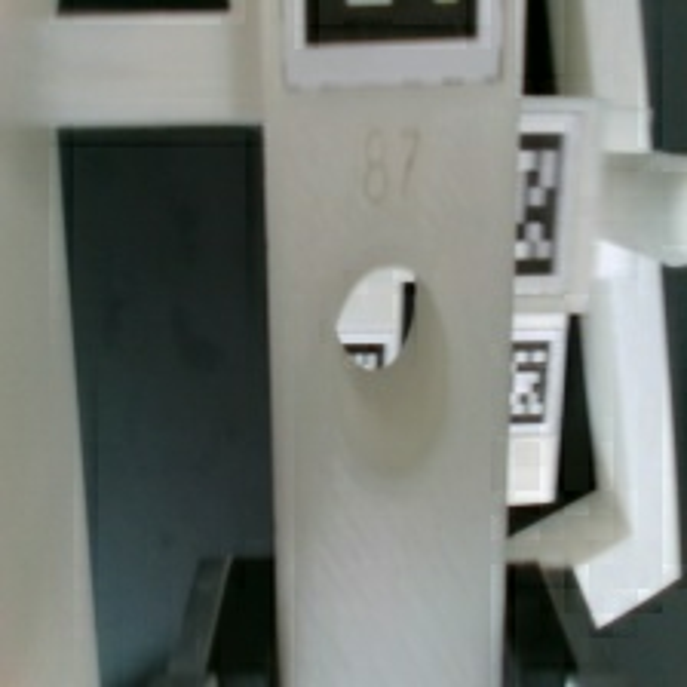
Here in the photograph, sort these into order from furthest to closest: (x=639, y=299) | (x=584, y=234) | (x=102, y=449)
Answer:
(x=102, y=449), (x=639, y=299), (x=584, y=234)

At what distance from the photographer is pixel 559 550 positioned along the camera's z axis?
0.738 feet

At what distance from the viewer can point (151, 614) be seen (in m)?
0.236

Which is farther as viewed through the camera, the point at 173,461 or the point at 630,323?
the point at 173,461

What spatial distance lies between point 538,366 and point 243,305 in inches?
5.10

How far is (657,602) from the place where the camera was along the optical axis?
24.7cm

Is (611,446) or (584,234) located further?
(611,446)

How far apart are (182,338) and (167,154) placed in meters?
0.046

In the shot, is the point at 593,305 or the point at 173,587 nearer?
the point at 593,305

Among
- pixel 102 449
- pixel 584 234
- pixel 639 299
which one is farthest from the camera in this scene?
pixel 102 449

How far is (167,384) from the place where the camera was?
22.4cm

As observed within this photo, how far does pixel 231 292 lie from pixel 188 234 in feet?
0.077

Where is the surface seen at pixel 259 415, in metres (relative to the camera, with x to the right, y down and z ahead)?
(-0.042, 0.021, 0.228)

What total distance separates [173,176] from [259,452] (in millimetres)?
80

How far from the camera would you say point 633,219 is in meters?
0.130

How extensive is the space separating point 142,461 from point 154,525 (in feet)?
0.061

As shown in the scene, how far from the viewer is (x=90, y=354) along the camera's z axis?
0.724 feet

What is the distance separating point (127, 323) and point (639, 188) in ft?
0.656

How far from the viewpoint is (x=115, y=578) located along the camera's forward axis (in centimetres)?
23.3

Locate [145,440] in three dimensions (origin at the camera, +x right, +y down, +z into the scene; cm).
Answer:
(-9.5, 2.7, 22.7)

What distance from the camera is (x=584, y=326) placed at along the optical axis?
8.75 inches

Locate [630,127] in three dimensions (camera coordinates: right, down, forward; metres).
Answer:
(0.111, -0.047, 0.191)

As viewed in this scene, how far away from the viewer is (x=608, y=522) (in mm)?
225
